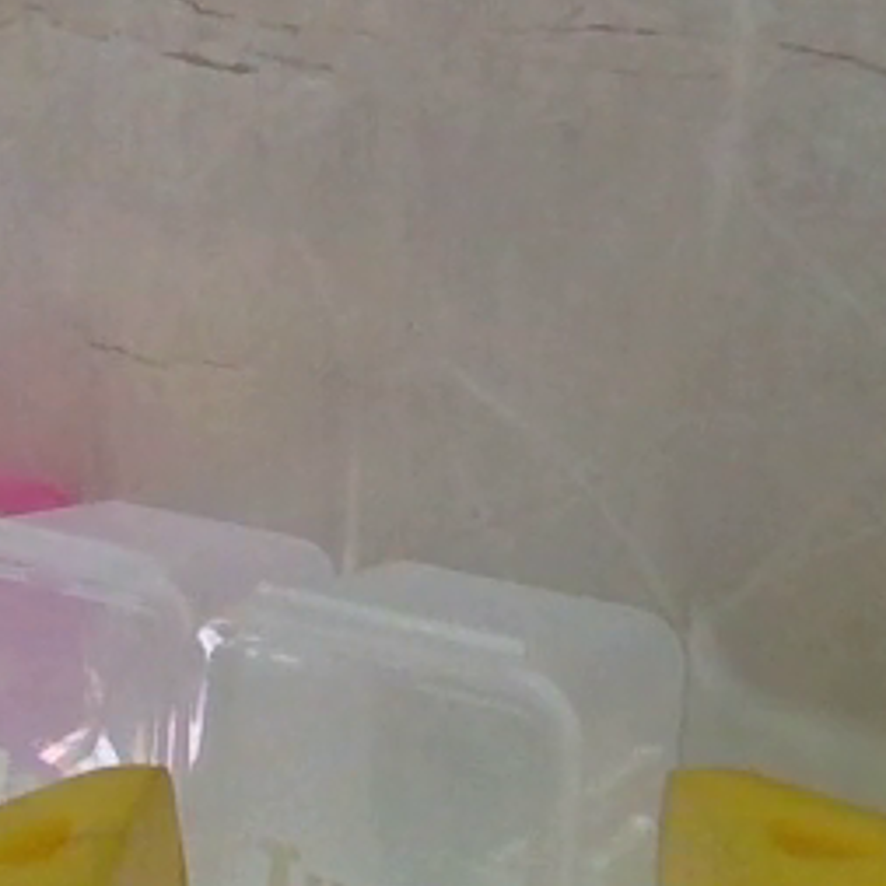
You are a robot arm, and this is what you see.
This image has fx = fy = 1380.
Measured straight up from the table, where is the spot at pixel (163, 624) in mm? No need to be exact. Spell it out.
twenty millimetres
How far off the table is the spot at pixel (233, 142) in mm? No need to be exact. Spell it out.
zero millimetres
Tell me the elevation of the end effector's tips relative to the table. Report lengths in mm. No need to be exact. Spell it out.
fifteen millimetres
